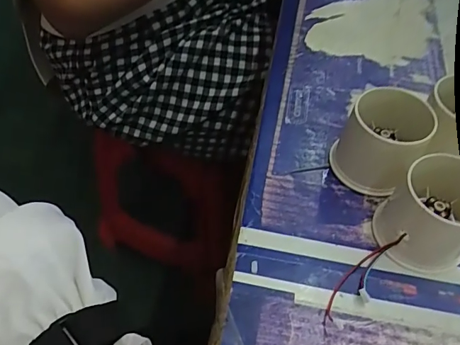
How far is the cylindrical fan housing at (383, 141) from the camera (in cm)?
29.6
